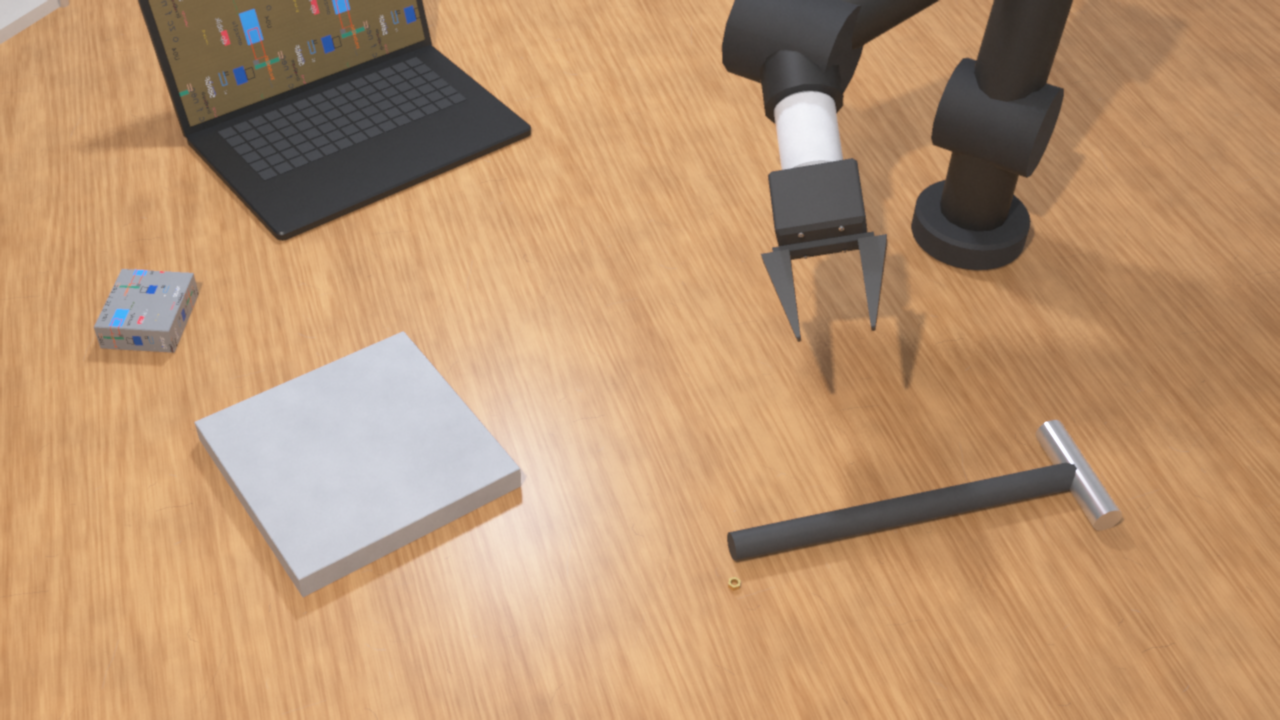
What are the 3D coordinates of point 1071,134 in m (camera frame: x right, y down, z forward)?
(0.511, -0.267, 1.646)

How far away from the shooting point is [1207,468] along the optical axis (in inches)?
50.28

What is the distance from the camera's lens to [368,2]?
1647 mm

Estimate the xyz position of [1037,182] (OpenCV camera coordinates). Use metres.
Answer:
(0.451, -0.201, 1.577)

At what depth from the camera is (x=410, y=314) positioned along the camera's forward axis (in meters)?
1.390

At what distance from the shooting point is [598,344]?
1.368m

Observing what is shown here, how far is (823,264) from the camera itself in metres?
1.464

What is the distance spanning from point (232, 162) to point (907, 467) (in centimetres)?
81.0

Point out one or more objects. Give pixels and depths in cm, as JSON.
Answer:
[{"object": "laptop", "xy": [320, 102], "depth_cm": 162.3}, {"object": "hammer", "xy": [944, 502], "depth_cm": 120.9}]

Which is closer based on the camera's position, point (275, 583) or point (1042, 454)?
point (275, 583)

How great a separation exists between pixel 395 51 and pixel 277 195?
0.292 metres

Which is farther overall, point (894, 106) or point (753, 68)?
point (894, 106)

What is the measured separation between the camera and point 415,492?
119.5 centimetres

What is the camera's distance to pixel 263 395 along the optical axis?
4.170ft

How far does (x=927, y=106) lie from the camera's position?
1678mm

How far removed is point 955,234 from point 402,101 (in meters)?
0.656

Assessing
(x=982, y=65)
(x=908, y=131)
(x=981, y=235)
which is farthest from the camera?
(x=908, y=131)

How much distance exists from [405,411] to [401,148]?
420 millimetres
